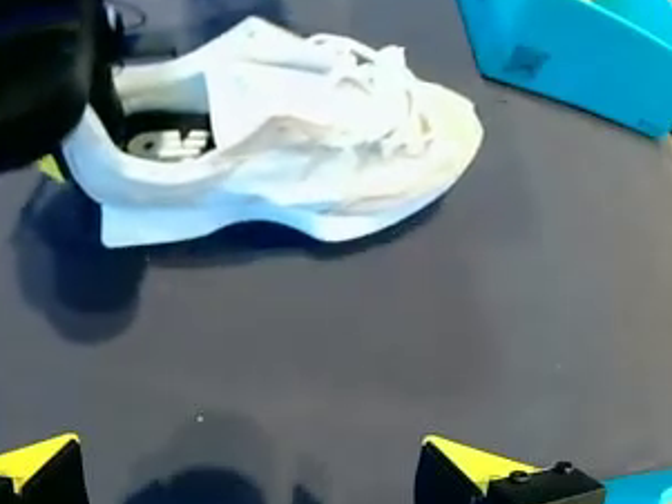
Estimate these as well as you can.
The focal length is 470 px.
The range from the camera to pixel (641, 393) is 0.369 m.
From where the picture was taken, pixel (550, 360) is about 0.358 m away.
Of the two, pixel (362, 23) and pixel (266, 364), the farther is pixel (362, 23).
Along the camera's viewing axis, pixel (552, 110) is 0.487 m out.
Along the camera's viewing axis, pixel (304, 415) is 0.299 m out.
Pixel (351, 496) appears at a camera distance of 0.284 m.
